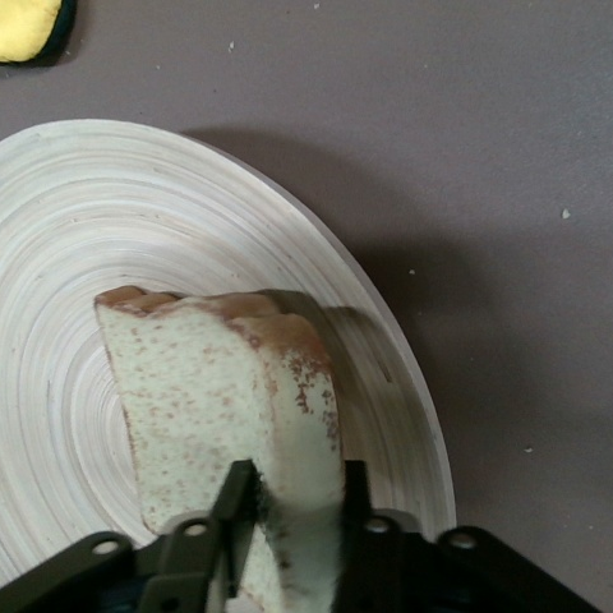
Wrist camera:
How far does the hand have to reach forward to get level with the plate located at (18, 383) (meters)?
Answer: 0.104
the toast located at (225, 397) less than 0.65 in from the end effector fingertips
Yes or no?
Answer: No
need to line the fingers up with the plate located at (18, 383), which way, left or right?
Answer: left
